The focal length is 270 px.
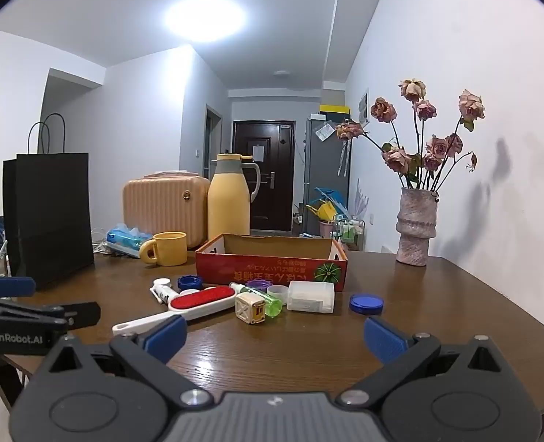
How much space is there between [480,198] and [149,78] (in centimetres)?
360.3

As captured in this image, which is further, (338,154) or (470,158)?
(338,154)

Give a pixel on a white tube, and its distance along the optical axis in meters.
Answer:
(164, 293), 0.466 meters

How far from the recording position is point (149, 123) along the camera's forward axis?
2.972m

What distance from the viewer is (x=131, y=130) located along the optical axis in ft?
9.851

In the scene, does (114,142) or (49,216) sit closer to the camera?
(49,216)

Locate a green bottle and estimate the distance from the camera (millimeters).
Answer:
[269,299], 456 millimeters

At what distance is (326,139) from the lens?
3.286m

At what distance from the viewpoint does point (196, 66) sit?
3.131 meters

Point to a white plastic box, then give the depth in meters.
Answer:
(311, 297), 0.462 meters

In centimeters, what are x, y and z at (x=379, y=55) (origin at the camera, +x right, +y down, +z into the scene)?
(84.5, -136.6, 178.5)

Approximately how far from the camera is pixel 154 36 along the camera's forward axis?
246.6 cm

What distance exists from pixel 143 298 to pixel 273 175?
15.589 feet

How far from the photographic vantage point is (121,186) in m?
3.100

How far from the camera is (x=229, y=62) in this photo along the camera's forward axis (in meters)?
3.498

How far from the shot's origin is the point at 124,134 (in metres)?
3.013

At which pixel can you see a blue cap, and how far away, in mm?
[190, 282], 559 mm

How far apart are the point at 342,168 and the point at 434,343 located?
341.2cm

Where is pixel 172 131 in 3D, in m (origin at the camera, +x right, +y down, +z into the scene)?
(-1.174, -1.085, 2.967)

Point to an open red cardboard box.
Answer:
(272, 269)

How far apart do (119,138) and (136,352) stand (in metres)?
3.719
